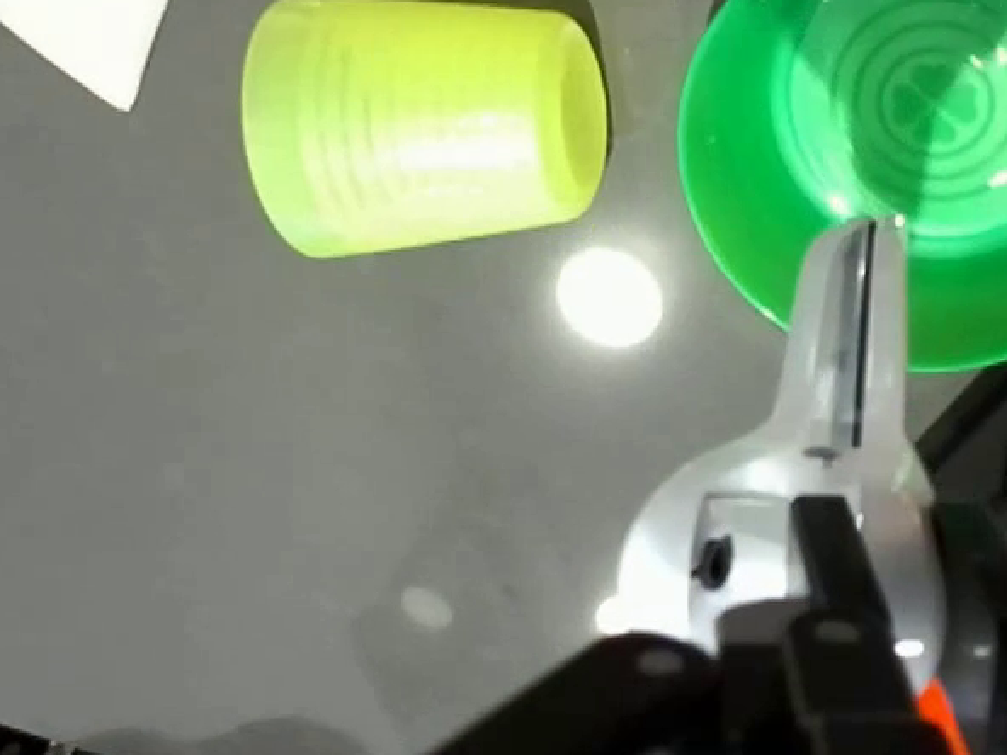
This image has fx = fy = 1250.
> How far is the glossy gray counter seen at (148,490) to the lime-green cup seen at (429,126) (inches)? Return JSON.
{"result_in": 12.7}
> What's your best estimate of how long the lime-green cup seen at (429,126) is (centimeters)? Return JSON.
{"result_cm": 9.9}
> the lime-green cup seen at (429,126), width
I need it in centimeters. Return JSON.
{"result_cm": 6.5}
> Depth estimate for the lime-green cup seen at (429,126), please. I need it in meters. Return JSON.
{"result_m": 0.331}
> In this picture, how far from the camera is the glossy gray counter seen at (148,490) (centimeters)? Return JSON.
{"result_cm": 57.9}
